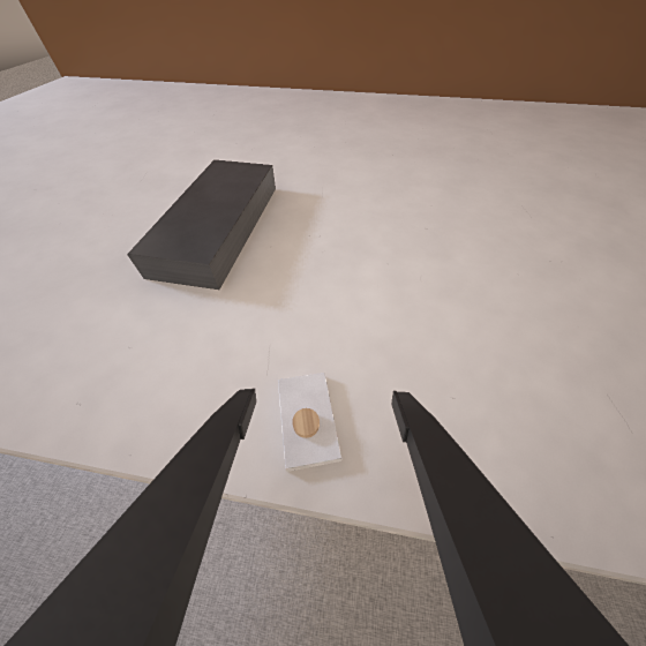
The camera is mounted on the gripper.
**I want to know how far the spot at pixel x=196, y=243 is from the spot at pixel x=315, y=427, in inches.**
8.7 in

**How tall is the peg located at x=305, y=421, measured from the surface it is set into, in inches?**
0.3 in

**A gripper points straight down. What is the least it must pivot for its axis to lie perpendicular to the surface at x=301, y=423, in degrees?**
1 degree

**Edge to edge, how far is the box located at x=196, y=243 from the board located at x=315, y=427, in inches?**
5.1 in

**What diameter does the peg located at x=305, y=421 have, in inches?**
0.8 in

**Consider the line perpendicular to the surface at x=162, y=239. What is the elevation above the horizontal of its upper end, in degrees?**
90 degrees

